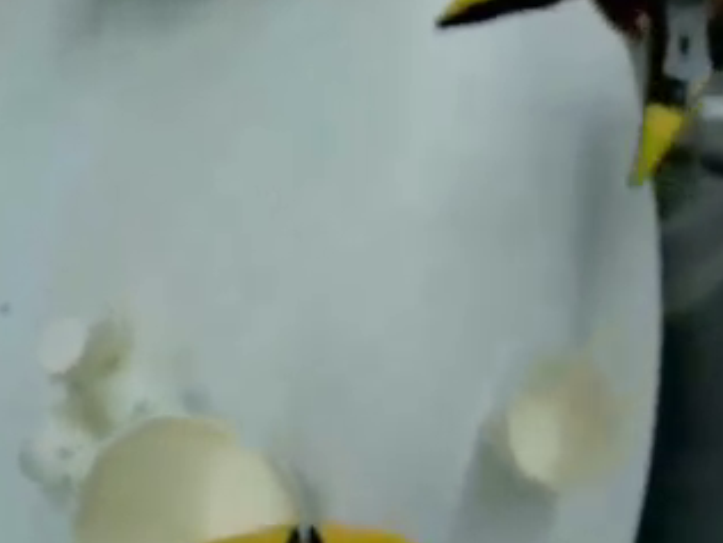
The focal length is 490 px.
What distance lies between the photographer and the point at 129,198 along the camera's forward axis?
0.43 meters

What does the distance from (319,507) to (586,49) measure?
0.54 meters

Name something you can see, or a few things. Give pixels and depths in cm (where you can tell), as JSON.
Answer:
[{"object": "held cup", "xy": [168, 502]}, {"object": "table", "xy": [287, 168], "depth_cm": 42.5}]

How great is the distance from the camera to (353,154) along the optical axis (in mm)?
426

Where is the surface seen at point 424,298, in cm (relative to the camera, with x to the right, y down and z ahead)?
(4.8, 2.0, 36.8)

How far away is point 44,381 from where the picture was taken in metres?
0.35

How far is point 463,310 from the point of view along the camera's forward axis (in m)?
0.36

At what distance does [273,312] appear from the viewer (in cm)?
37.0

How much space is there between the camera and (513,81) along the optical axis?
1.497 ft

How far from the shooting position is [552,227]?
38.7 centimetres

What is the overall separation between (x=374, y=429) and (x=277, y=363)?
87mm

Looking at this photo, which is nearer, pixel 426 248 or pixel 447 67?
pixel 426 248

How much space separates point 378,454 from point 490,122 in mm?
309

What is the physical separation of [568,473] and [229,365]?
25.0cm

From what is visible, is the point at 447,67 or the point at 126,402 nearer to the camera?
the point at 126,402

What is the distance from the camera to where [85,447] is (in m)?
0.28

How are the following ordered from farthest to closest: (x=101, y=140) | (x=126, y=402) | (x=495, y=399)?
(x=101, y=140) > (x=495, y=399) > (x=126, y=402)

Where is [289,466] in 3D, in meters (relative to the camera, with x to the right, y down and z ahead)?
(-0.049, 0.137, 0.323)
